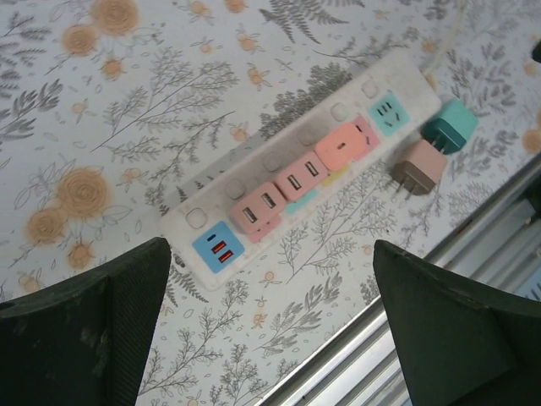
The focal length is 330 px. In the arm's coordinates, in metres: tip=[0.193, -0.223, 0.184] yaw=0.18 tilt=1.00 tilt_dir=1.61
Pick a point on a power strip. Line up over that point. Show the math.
Power strip: pixel (199, 224)
Going straight down, the gripper lands at: (237, 243)
Offset right in the image ≈ -0.033 m
Offset up in the image ≈ 0.016 m
Image right, in the arm's axes = (cos(yaw), sin(yaw)) = (cos(0.18), sin(0.18)) = (0.984, 0.179)
Image up, in the arm's axes = (-sin(yaw), cos(yaw)) = (-0.179, 0.984)
Move = offset right × image right + offset up × image up = -0.033 × (0.984, 0.179) + 0.016 × (-0.179, 0.984) = (-0.035, 0.010) m
Goal = tip + move = (0.193, -0.223) + (-0.035, 0.010) = (0.158, -0.213) m
Distance to move = √((-0.035)² + 0.010²) = 0.036 m
Lined up before the move (within 0.02 m)? 0.036 ≥ 0.02, so no
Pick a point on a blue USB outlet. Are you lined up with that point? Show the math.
Blue USB outlet: pixel (218, 247)
Going straight down, the gripper lands at: (237, 243)
Offset right in the image ≈ -0.017 m
Offset up in the image ≈ -0.003 m
Image right, in the arm's axes = (cos(yaw), sin(yaw)) = (cos(0.18), sin(0.18)) = (0.984, 0.179)
Image up, in the arm's axes = (-sin(yaw), cos(yaw)) = (-0.179, 0.984)
Move = offset right × image right + offset up × image up = -0.017 × (0.984, 0.179) + (-0.003) × (-0.179, 0.984) = (-0.016, -0.006) m
Goal = tip + move = (0.193, -0.223) + (-0.016, -0.006) = (0.177, -0.229) m
Distance to move = √((-0.016)² + (-0.006)²) = 0.017 m
Lined up (within 0.02 m)? 0.017 < 0.02, so yes
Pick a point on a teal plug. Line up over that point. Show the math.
Teal plug: pixel (450, 128)
Going straight down, the gripper lands at: (237, 243)
Offset right in the image ≈ 0.222 m
Offset up in the image ≈ 0.120 m
Image right, in the arm's axes = (cos(yaw), sin(yaw)) = (cos(0.18), sin(0.18)) = (0.984, 0.179)
Image up, in the arm's axes = (-sin(yaw), cos(yaw)) = (-0.179, 0.984)
Move = offset right × image right + offset up × image up = 0.222 × (0.984, 0.179) + 0.120 × (-0.179, 0.984) = (0.197, 0.158) m
Goal = tip + move = (0.193, -0.223) + (0.197, 0.158) = (0.390, -0.065) m
Distance to move = √(0.197² + 0.158²) = 0.253 m
Lined up before the move (within 0.02 m)? 0.253 ≥ 0.02, so no
